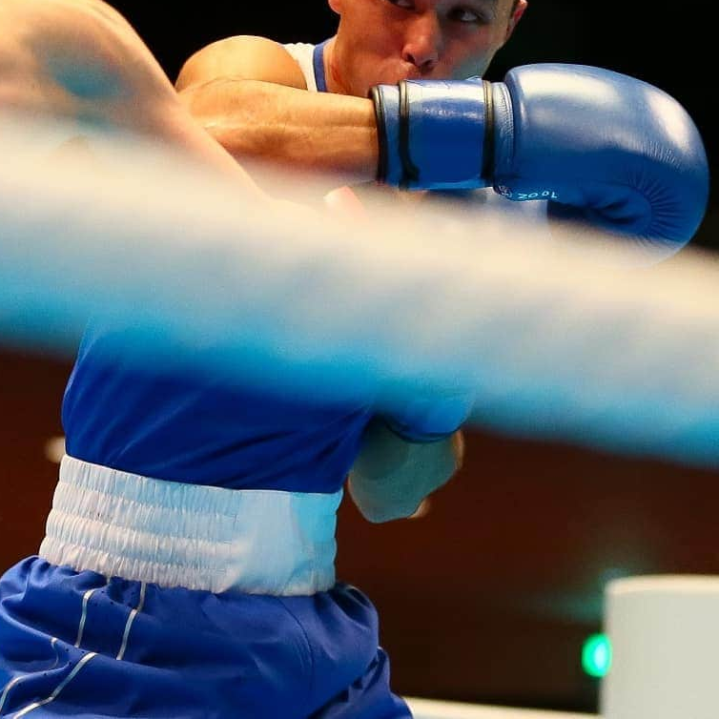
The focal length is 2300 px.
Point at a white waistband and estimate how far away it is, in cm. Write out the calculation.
Location: (190, 533)
Opposite edges: (48, 515), (332, 548)
Span in the image = √((332 − 48)² + (548 − 515)²) = 286 px
Real span ≈ 26.6 cm
Depth = focal length × real span ÷ span in the image = 2300 × 26.6 ÷ 286 = 213.9 cm
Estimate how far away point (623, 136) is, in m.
1.998
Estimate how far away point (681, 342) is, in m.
1.492
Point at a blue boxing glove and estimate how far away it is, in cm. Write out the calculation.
Location: (554, 148)
Opposite edges: (376, 112), (708, 177)
Span in the image = √((708 − 376)² + (177 − 112)²) = 338 px
Real span ≈ 29.4 cm
Depth = focal length × real span ÷ span in the image = 2300 × 29.4 ÷ 338 = 200.1 cm
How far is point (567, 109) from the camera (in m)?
1.999
